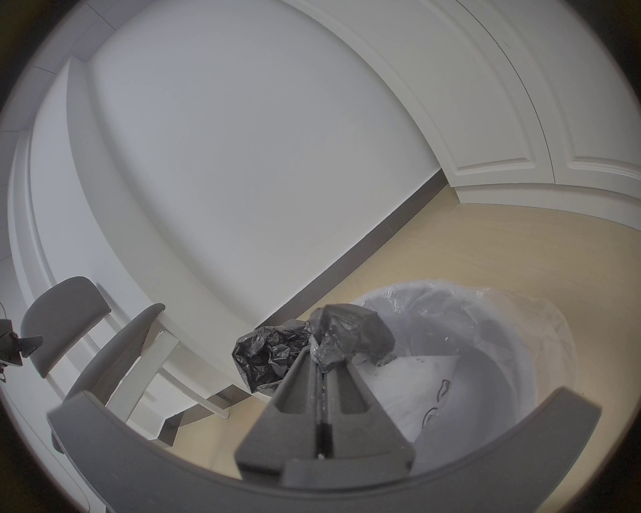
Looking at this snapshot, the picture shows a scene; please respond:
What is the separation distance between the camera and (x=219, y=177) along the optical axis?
0.596 meters

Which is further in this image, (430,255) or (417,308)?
(430,255)

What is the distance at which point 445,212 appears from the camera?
0.630m

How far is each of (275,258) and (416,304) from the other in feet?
2.047

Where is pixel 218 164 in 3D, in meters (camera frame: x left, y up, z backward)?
(0.412, 0.374, -0.583)

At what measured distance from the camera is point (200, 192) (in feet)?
1.949

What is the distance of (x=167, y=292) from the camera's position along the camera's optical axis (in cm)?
46.9

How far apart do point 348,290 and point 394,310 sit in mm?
514

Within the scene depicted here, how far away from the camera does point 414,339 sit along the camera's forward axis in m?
0.191

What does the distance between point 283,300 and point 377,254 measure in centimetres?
47.2

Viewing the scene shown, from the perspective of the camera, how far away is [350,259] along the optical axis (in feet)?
2.533

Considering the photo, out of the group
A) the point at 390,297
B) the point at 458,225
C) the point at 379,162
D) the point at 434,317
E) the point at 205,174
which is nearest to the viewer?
the point at 434,317

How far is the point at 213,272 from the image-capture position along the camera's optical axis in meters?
0.678

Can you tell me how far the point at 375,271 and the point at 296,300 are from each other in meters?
0.371

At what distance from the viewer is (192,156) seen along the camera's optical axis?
21.60 inches

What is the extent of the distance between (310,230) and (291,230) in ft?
0.250

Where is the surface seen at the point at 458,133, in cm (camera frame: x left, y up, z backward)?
(-42.7, 38.3, -37.3)

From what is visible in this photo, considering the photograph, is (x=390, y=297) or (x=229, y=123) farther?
(x=229, y=123)

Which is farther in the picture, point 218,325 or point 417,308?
point 218,325

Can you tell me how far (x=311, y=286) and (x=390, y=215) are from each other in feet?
1.605

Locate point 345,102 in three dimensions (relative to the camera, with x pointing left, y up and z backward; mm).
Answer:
(-111, 688, -606)

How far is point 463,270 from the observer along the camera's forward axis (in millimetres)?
381

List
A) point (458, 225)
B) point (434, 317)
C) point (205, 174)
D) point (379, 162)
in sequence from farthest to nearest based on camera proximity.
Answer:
point (379, 162) > point (205, 174) > point (458, 225) > point (434, 317)
